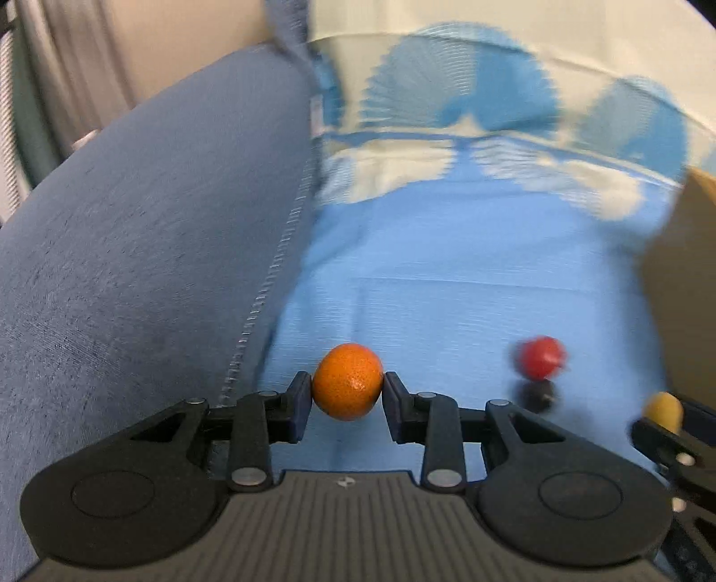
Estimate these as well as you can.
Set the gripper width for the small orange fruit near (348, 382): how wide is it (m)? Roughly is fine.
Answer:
0.03 metres.
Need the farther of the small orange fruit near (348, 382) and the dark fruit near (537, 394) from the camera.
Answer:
The dark fruit.
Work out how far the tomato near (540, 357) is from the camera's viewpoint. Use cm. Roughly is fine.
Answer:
20 centimetres.
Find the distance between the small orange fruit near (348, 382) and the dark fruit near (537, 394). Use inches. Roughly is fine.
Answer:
5 inches.
